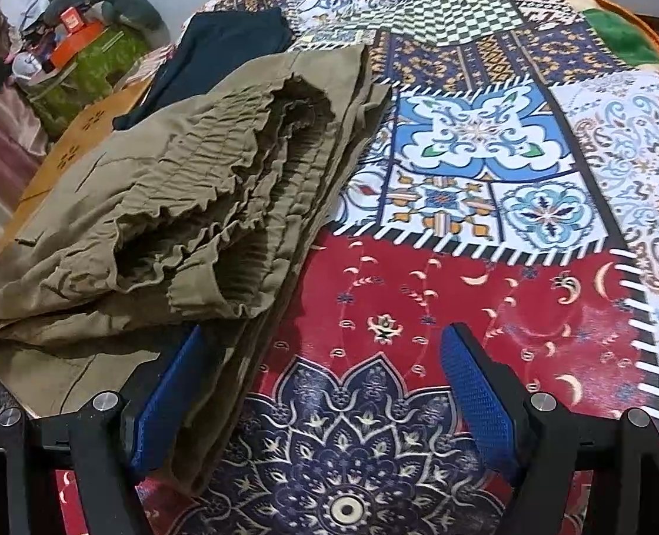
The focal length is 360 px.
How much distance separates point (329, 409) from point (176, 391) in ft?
0.206

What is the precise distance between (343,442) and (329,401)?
17 millimetres

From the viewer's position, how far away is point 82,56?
1.064 meters

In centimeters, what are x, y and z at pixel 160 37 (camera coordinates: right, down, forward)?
(-84.2, -112.9, 139.6)

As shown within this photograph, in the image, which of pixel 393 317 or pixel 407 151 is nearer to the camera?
pixel 393 317

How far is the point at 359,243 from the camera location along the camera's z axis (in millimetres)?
177

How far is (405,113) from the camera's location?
0.276 m

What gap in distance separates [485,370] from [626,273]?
0.112m

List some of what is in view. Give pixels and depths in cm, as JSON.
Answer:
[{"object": "quilt", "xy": [509, 176], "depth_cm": 21.4}]

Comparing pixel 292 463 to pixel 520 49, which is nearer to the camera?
pixel 292 463

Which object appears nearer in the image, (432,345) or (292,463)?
(292,463)

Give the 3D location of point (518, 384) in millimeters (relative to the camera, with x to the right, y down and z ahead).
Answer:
(49, 31, 82)

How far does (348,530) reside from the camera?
3.95 inches

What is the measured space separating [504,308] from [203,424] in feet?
0.448

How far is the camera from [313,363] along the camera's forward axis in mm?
140

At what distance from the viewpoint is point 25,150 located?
1222mm

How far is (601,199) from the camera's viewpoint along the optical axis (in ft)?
0.544

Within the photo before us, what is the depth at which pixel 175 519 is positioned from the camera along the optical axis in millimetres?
94
